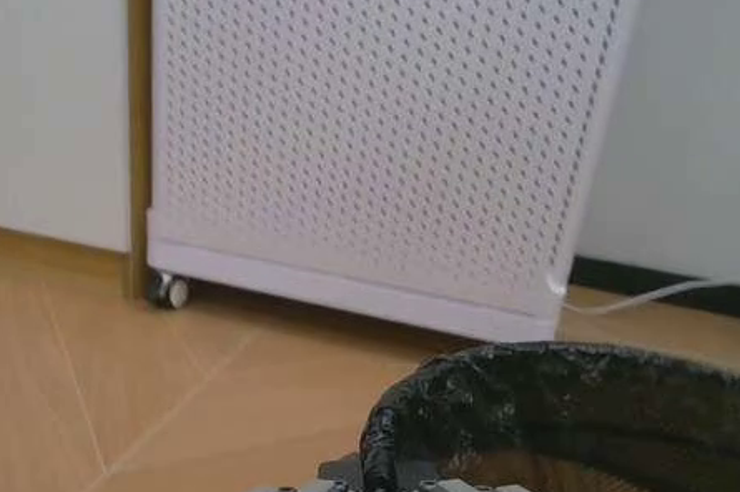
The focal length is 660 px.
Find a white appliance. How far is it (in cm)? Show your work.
Location: (383, 88)
Opposite edges: (155, 119), (602, 128)
Apparent span = sqrt((602 - 155)**2 + (128 - 119)**2) = 447 px
Real span ~ 54.2 cm
Distance = focal length * real span / apparent span = 660 * 54.2 / 447 = 80.0 cm
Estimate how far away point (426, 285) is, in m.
0.82
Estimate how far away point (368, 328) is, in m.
0.96
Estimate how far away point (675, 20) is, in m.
1.05
